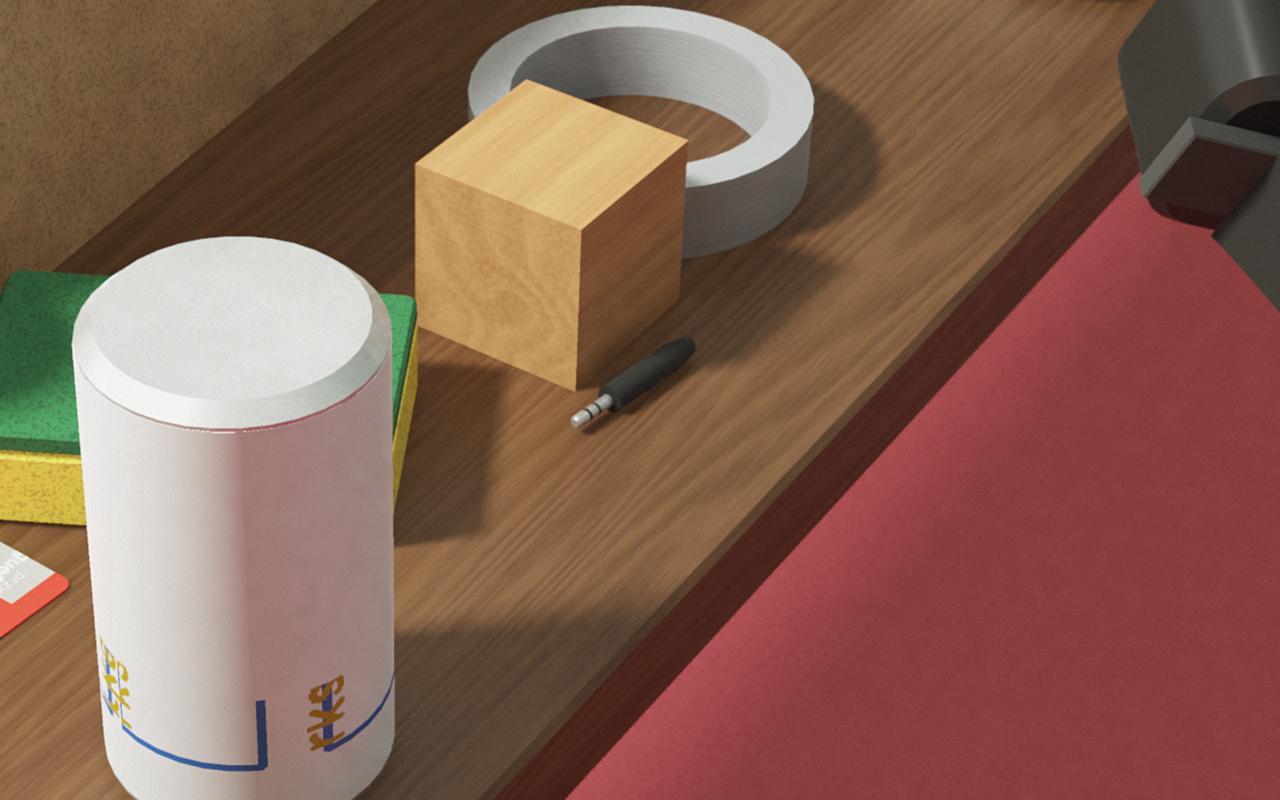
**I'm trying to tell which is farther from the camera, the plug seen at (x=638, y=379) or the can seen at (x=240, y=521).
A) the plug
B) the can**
A)

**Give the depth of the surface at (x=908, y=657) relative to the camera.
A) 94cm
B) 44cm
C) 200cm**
C)

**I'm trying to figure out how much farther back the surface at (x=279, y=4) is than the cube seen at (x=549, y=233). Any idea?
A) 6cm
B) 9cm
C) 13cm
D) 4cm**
C)

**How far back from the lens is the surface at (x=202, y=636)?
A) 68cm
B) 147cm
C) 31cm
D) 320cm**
A)

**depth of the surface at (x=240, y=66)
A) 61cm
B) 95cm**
B)

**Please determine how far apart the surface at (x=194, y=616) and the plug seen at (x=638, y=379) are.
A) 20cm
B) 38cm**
A)

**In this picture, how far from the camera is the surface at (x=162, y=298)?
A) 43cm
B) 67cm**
B)

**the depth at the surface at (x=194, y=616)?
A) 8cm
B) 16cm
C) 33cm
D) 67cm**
D)

